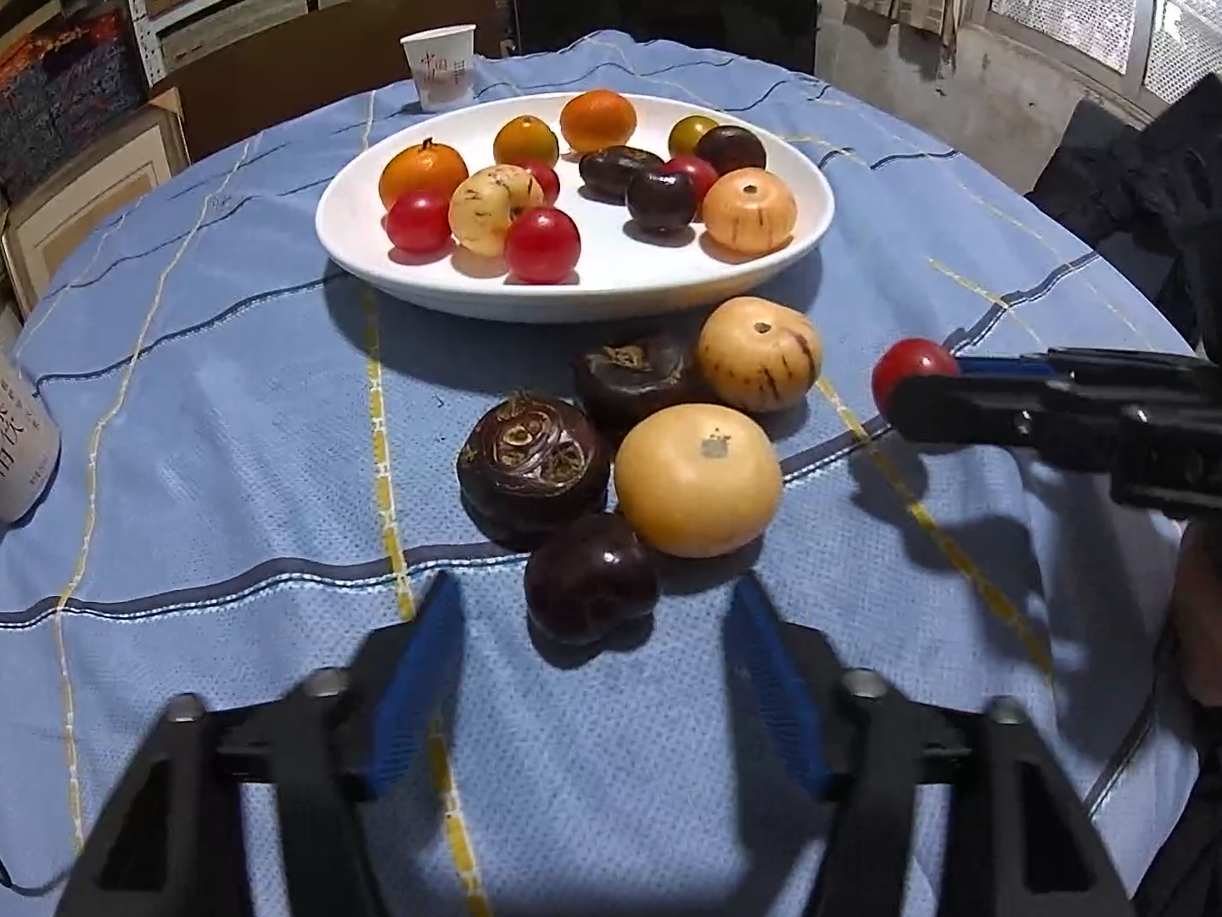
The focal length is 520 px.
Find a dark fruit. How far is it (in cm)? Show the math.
Location: (594, 579)
Edge pixels: (528, 612), (647, 548)
Span in the image = sqrt((647 - 528)**2 + (612 - 548)**2) = 135 px
Actual span ~ 3.1 cm
Distance from the camera = focal length * actual span / span in the image = 520 * 3.1 / 135 = 11.9 cm
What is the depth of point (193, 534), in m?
0.142
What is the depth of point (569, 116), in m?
0.268
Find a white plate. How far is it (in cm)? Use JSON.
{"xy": [646, 288], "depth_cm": 15.4}
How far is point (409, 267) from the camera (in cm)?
21.2
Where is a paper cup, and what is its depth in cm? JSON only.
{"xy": [439, 53], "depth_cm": 36.2}
